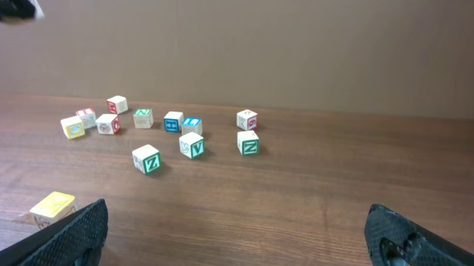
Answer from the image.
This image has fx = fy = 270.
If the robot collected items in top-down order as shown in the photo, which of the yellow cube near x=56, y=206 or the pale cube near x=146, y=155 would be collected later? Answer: The yellow cube.
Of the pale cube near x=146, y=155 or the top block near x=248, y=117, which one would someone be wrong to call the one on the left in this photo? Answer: The top block.
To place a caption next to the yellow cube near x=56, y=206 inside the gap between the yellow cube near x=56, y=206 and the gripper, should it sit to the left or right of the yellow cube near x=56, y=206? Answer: Right.
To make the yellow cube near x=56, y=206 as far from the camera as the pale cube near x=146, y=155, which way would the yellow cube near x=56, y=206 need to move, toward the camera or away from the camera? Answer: Away from the camera.
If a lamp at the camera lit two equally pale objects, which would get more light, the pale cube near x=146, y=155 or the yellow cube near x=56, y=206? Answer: The yellow cube.
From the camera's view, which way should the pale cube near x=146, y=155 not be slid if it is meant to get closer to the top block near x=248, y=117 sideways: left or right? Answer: Left.
